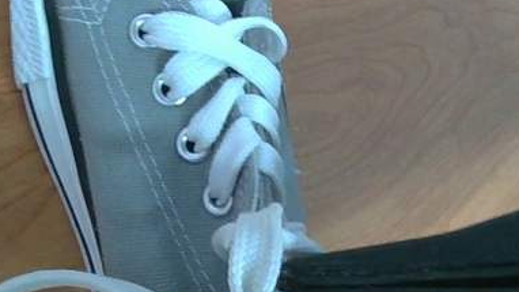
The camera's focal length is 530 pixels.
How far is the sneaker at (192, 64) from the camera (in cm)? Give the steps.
Real size ≈ 7.7 cm
Edge pixels: (31, 124), (282, 31)
Size in the image = √((282 - 31)² + (124 - 31)²) = 268 px
Distance from the camera = focal length × real size / size in the image = 530 × 7.7 / 268 = 15.2 cm
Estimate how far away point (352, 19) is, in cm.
26.9
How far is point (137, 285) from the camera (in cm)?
13.0
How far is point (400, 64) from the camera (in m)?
0.29
